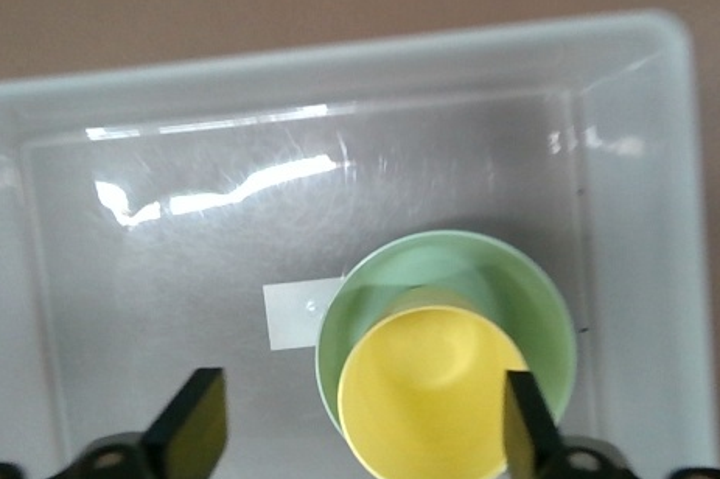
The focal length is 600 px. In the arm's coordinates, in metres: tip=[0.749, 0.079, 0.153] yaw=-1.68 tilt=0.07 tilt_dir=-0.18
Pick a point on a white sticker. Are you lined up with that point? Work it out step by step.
White sticker: pixel (297, 313)
Where the gripper would land: (375, 340)
Gap right in the image ≈ -0.045 m
Gap up in the image ≈ -0.005 m (as if seen from straight overhead; perspective puts the point's pixel above the landing spot)
Image right, in the arm's axes = (cos(yaw), sin(yaw)) = (cos(-1.68), sin(-1.68)) = (-0.109, -0.994)
Image up, in the arm's axes = (-sin(yaw), cos(yaw)) = (0.994, -0.109)
Move = gap right × image right + gap up × image up = -0.045 × (-0.109, -0.994) + (-0.005) × (0.994, -0.109) = (0.000, 0.045) m
New position = tip + move = (0.749, 0.079) + (0.000, 0.045) = (0.749, 0.124) m
Distance to move = √(0.000² + 0.045²) = 0.045 m
Lined up (within 0.02 m)? 0.045 ≥ 0.02, so no
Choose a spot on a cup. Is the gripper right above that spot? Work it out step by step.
Cup: pixel (428, 409)
Where the gripper would land: (375, 340)
Gap right in the image ≈ 0.023 m
Gap up in the image ≈ -0.050 m
Image right, in the arm's axes = (cos(yaw), sin(yaw)) = (cos(-1.68), sin(-1.68)) = (-0.109, -0.994)
Image up, in the arm's axes = (-sin(yaw), cos(yaw)) = (0.994, -0.109)
Move = gap right × image right + gap up × image up = 0.023 × (-0.109, -0.994) + (-0.050) × (0.994, -0.109) = (-0.052, -0.017) m
New position = tip + move = (0.749, 0.079) + (-0.052, -0.017) = (0.697, 0.062) m
Distance to move = √((-0.052)² + (-0.017)²) = 0.055 m
Lined up (within 0.02 m)? 0.055 ≥ 0.02, so no
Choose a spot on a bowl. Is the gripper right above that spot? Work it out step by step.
Bowl: pixel (434, 269)
Where the gripper would land: (375, 340)
Gap right in the image ≈ 0.027 m
Gap up in the image ≈ 0.018 m
Image right, in the arm's axes = (cos(yaw), sin(yaw)) = (cos(-1.68), sin(-1.68)) = (-0.109, -0.994)
Image up, in the arm's axes = (-sin(yaw), cos(yaw)) = (0.994, -0.109)
Move = gap right × image right + gap up × image up = 0.027 × (-0.109, -0.994) + 0.018 × (0.994, -0.109) = (0.015, -0.029) m
New position = tip + move = (0.749, 0.079) + (0.015, -0.029) = (0.764, 0.050) m
Distance to move = √(0.015² + (-0.029)²) = 0.033 m
Lined up (within 0.02 m)? 0.033 ≥ 0.02, so no
